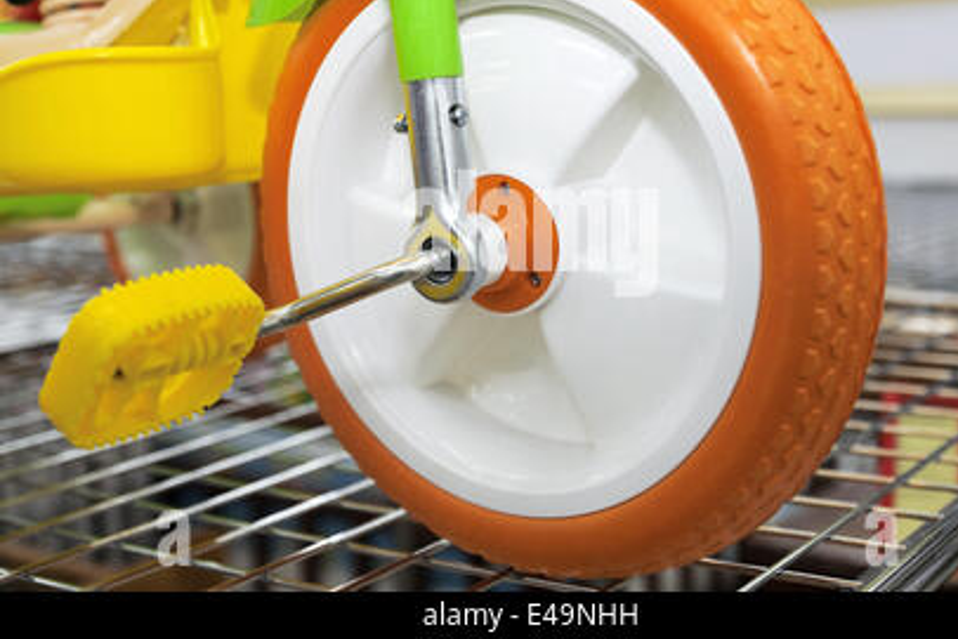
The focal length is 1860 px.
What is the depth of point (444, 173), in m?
0.649
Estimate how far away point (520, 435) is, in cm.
68.9
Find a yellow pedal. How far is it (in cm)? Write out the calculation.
Position in the image: (149, 354)
Opposite edges: (48, 416), (253, 293)
Size in pixels = sqrt((253 - 48)^2 + (416 - 293)^2) = 239 px
Physical size ≈ 8.0 cm
Distance from the camera = focal length * physical size / size in pixels = 1860 * 8.0 / 239 = 62.3 cm
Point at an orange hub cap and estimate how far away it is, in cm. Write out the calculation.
Position in the image: (520, 241)
Opposite edges: (510, 178), (525, 307)
Size in pixels = sqrt((525 - 510)^2 + (307 - 178)^2) = 130 px
Physical size ≈ 4.6 cm
Distance from the camera = focal length * physical size / size in pixels = 1860 * 4.6 / 130 = 65.8 cm
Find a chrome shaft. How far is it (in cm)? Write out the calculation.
Position in the image: (355, 291)
Opposite edges: (258, 333), (447, 253)
Size in pixels = sqrt((447 - 258)^2 + (333 - 253)^2) = 205 px
Physical size ≈ 7.1 cm
Distance from the camera = focal length * physical size / size in pixels = 1860 * 7.1 / 205 = 64.4 cm
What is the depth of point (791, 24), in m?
0.622
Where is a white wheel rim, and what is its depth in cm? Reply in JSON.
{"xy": [586, 340], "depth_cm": 65.9}
